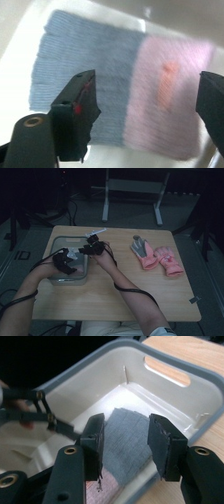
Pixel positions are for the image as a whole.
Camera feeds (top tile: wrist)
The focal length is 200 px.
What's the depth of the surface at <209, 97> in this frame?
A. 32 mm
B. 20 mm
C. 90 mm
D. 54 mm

C. 90 mm

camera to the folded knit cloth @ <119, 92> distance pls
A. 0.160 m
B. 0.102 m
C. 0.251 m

A. 0.160 m

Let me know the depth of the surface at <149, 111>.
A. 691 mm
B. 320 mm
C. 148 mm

C. 148 mm

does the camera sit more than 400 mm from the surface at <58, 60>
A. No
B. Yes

A. No

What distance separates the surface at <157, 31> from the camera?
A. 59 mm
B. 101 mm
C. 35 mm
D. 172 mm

D. 172 mm

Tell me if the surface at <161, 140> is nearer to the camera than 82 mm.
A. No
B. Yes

A. No

